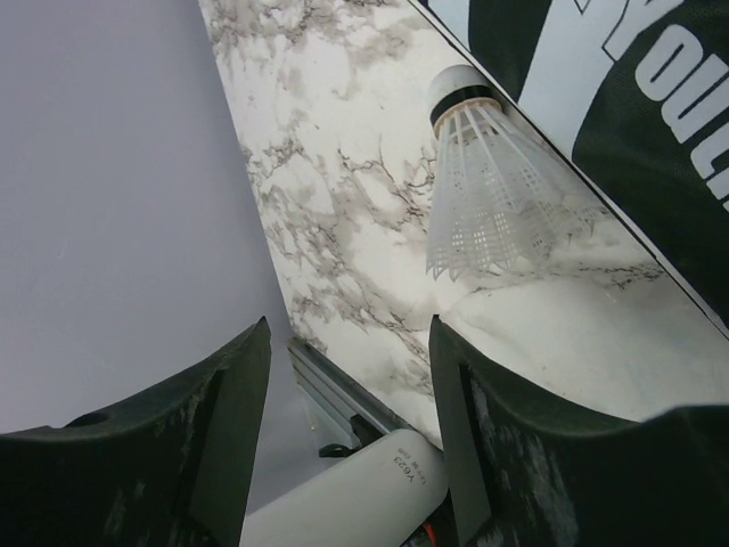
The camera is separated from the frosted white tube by 292 mm.
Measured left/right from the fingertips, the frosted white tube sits 12 mm to the right.
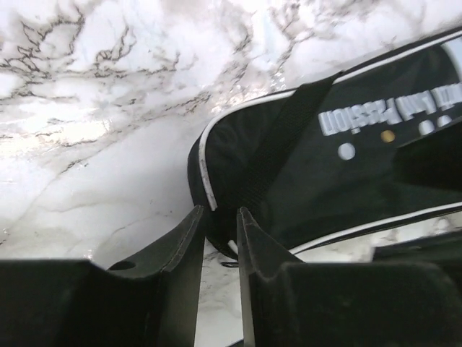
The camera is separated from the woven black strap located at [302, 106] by 180 mm.
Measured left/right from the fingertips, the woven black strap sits 50 mm to the right.
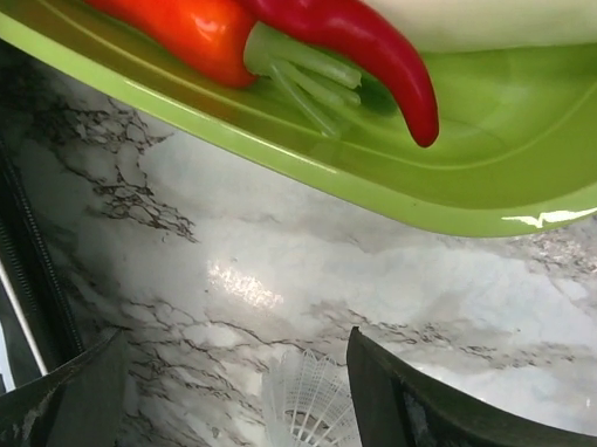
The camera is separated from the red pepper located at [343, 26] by 146 mm.
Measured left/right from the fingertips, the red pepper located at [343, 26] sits 35 mm to the right.
